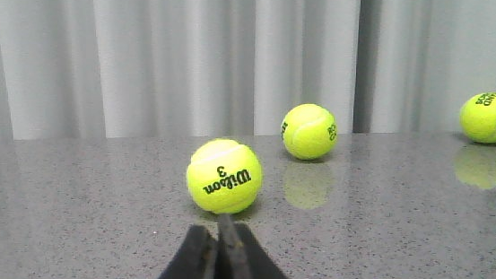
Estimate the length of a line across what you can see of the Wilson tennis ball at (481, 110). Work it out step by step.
Real span ≈ 6.3 cm
Opposite edges: (481, 93), (481, 142)
Span in the image = 142 - 93 = 49 px
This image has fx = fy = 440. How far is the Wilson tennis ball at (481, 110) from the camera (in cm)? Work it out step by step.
Distance = focal length · real span / span in the image = 440 · 6.3 / 49 = 56.6 cm
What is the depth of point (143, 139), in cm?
67.5
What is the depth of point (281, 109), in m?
0.673
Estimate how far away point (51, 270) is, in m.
0.323
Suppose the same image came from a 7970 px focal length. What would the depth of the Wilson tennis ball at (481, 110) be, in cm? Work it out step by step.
Distance = focal length · real span / span in the image = 7970 · 6.3 / 49 = 1024.7 cm
